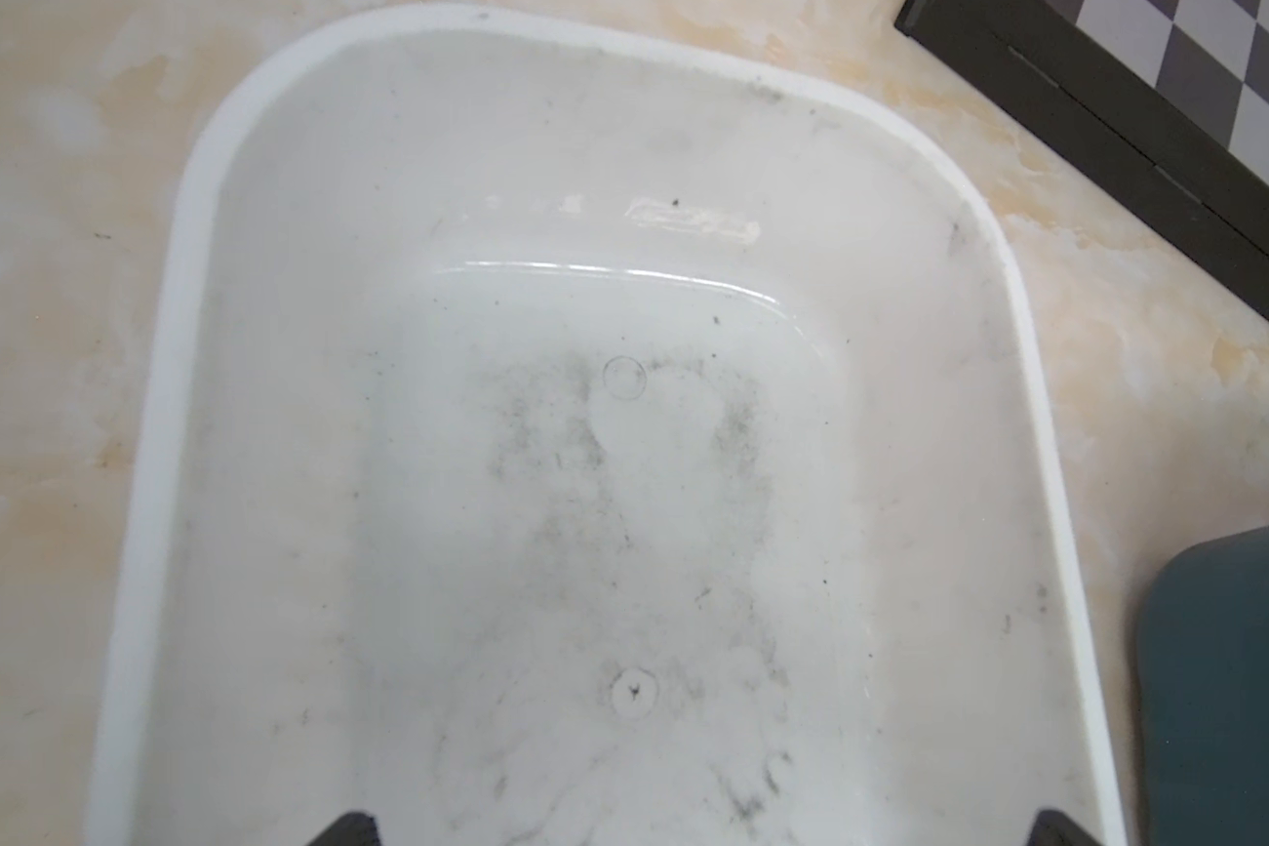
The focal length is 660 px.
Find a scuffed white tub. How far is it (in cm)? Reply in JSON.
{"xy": [601, 570], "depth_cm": 17.1}
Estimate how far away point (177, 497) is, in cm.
9.2
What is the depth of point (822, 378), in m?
0.205
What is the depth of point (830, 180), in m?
0.168
